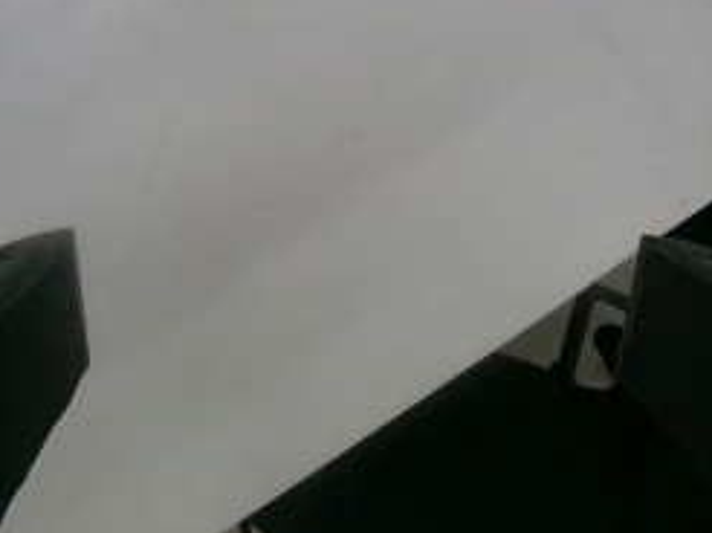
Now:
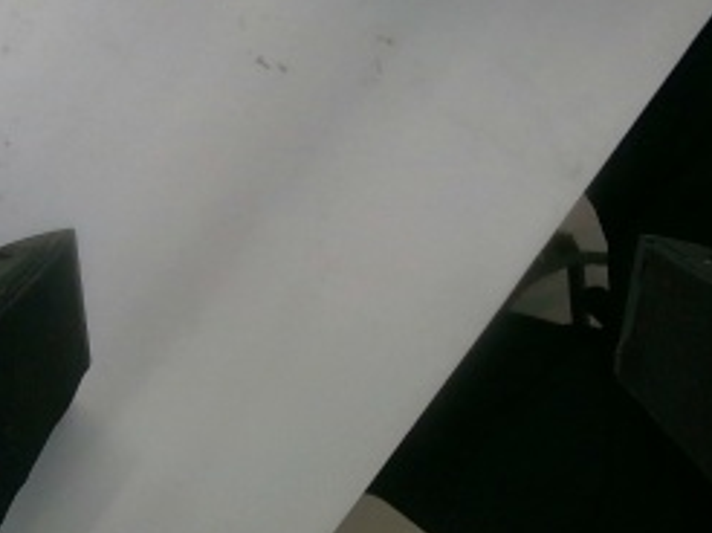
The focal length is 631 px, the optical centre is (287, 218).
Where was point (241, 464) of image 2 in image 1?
[154, 392]
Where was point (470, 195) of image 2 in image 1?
[580, 141]
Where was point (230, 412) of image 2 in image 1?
[161, 320]
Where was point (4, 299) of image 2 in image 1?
on the gripper
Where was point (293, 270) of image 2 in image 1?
[310, 160]
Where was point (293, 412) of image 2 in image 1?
[245, 348]
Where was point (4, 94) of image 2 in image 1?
out of view
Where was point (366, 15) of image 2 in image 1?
out of view
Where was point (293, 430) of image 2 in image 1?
[238, 370]
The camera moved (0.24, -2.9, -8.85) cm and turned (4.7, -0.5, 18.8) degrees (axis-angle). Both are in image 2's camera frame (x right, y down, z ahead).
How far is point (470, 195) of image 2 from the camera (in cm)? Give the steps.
In image 1: (580, 141)
Lens distortion: small
Without the rotation = (580, 141) rotated by (-4.7, 0.5, -18.8) degrees = (551, 102)
Shift in y = 102 - 195 = -93 px
Pixels from centre = 102 - 218 = -116 px
Depth = (focal length · move down - pixels from centre · move ahead) / shift = (631 · (-2.9) - (-116) · (-8.85)) / (-93) = (-1829.9 - 1026.6) / (-93) = -2856.5 / (-93) = 30.7 cm
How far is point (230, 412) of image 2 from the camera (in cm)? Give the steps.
In image 1: (161, 320)
Lens distortion: small
Without the rotation = (161, 320) rotated by (-4.7, 0.5, -18.8) degrees = (213, 408)
Shift in x = 213 - 230 = -17 px
Pixels from centre = 213 - 287 = -74 px
Depth = (focal length · move right - pixels from centre · move ahead) / shift = (631 · 0.24 - (-74) · (-8.85)) / (-17) = (151.44 - 654.9) / (-17) = -503.46 / (-17) = 29.6 cm
